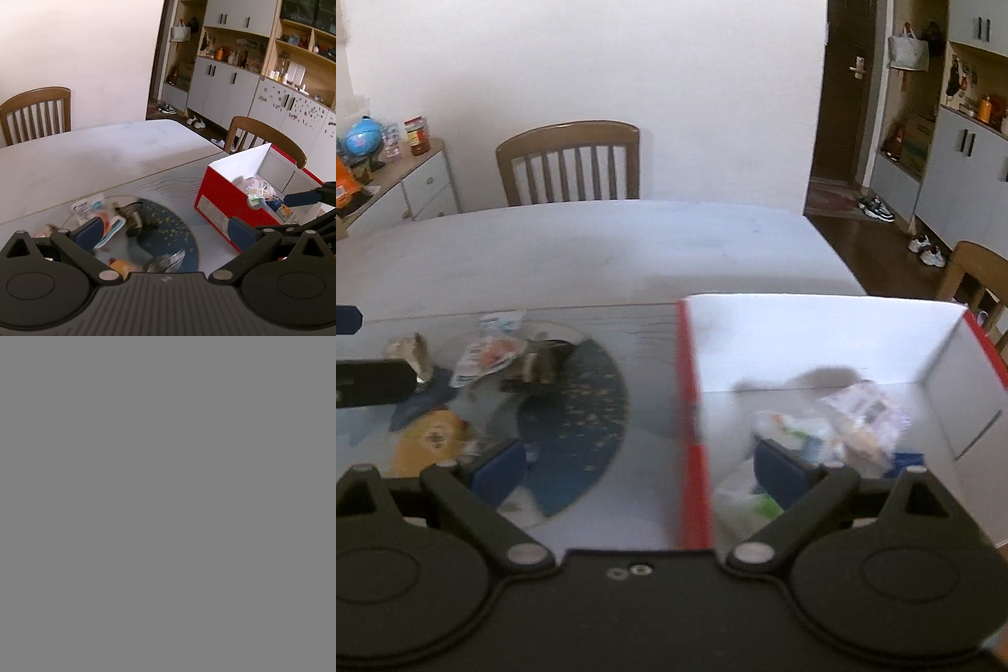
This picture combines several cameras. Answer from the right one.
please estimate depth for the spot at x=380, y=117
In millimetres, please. 914 millimetres.
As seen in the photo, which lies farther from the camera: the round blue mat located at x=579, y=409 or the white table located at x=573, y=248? The white table.
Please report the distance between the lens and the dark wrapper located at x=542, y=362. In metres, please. 0.330 metres.
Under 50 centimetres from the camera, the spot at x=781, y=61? Nope.
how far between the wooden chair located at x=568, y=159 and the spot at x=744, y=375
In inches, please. 43.4 inches.
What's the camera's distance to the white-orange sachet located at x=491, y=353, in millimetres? 358 millimetres.
